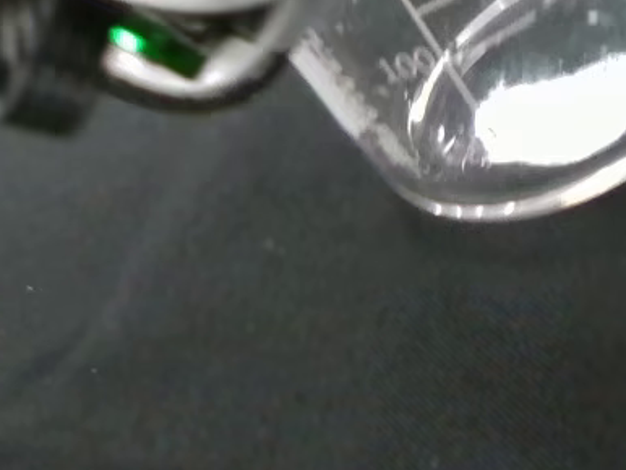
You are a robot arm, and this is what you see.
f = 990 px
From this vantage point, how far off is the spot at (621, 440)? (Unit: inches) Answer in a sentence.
Seen from the camera, the spot at (621, 440) lies at a depth of 5.1 in.
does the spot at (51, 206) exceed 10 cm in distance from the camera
Yep.
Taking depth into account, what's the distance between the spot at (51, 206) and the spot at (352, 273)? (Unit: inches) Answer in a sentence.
A straight line from the spot at (51, 206) to the spot at (352, 273) would be 3.8 in long.
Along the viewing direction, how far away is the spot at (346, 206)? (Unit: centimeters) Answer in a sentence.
From where the picture was taken, the spot at (346, 206) is about 18.4 cm away.
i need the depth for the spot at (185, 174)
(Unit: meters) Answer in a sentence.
Along the camera's viewing axis, the spot at (185, 174) is 0.217 m out.
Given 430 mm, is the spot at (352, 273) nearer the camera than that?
Yep.
